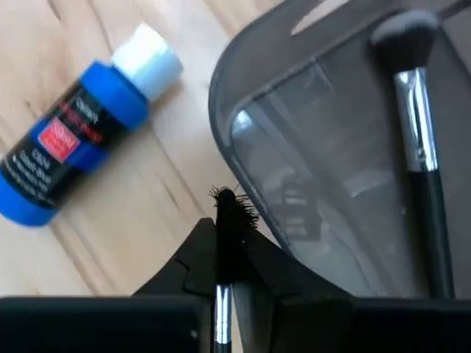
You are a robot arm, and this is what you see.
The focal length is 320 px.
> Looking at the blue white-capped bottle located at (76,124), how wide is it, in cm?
~2.9 cm
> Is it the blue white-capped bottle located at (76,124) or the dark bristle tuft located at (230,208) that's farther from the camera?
the blue white-capped bottle
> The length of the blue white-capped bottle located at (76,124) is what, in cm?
~9.9 cm
